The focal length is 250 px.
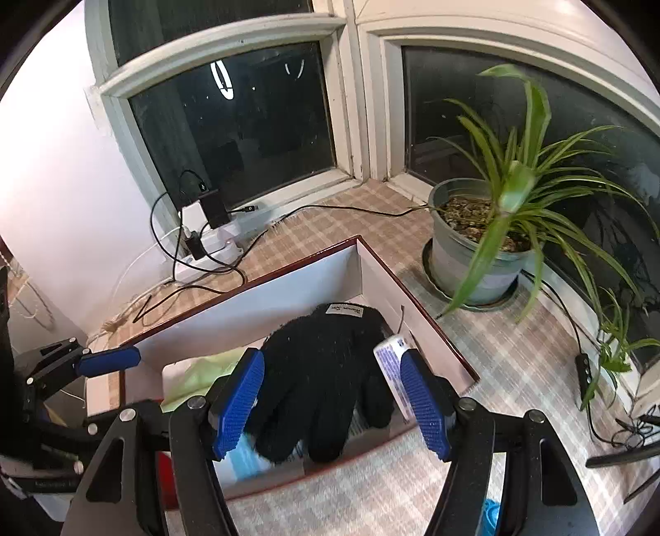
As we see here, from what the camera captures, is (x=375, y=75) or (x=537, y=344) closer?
(x=537, y=344)

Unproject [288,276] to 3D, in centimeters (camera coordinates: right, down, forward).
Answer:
(-4.3, -1.0, 25.5)

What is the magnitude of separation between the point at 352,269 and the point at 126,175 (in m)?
0.37

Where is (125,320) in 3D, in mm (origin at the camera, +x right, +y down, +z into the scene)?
(-388, 66, 363)

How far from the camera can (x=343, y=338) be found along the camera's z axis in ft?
0.79

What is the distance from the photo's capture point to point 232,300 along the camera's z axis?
0.24m

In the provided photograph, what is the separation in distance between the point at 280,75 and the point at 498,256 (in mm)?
456

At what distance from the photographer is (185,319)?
0.763ft

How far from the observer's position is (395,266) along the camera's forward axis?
0.37 meters

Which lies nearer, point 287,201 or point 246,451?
point 246,451

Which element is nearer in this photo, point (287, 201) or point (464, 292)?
point (464, 292)

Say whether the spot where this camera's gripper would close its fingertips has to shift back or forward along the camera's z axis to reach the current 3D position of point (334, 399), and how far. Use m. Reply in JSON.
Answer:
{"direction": "forward", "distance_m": 0.061}

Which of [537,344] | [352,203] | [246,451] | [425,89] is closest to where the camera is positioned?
[246,451]

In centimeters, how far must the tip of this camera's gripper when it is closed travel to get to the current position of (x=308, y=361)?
9.0

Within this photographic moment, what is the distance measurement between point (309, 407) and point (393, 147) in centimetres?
49.2

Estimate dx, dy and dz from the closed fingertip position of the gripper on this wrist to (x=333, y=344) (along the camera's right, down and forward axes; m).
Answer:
(0.002, 0.018, 0.102)

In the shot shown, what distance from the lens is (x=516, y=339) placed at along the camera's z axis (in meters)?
0.26

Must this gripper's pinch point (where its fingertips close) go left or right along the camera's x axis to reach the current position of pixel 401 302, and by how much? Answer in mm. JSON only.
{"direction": "right", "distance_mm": 63}

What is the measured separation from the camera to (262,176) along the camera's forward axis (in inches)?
18.55

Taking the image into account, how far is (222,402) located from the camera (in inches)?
2.83

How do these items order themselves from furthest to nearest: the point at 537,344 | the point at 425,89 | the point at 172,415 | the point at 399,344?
the point at 425,89
the point at 537,344
the point at 399,344
the point at 172,415

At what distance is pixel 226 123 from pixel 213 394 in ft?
1.50

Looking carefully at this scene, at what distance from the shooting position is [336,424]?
0.18m

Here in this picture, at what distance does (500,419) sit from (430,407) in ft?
0.09

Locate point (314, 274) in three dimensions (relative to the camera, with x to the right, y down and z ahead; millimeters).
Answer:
(-17, -12, 271)

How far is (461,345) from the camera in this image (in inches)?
10.73

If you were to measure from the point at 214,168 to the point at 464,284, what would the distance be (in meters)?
0.45
